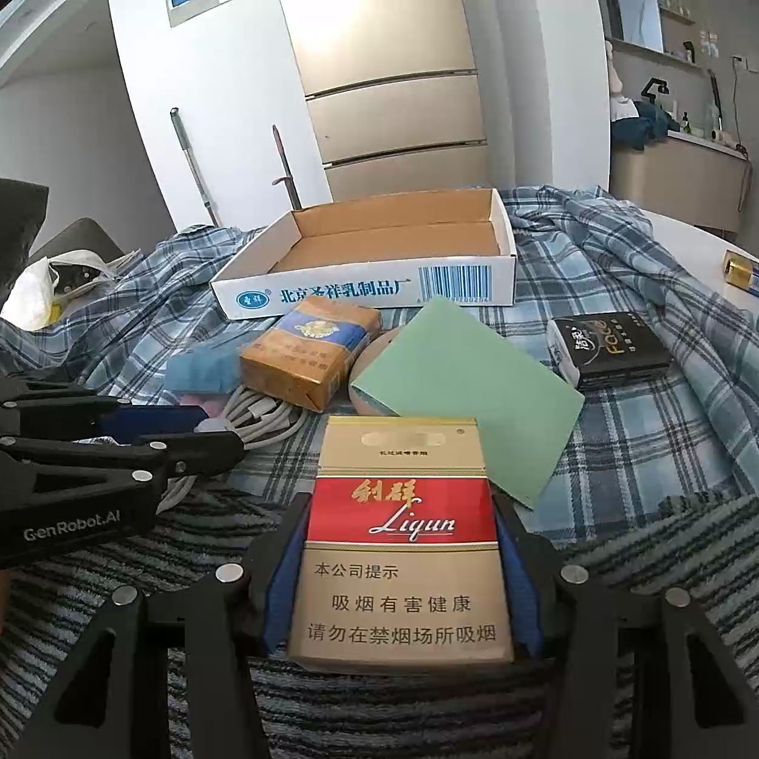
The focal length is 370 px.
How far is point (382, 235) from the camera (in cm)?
37.6
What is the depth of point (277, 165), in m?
1.37
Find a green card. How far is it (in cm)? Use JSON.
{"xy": [447, 365], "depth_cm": 17.1}
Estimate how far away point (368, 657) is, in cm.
7.2
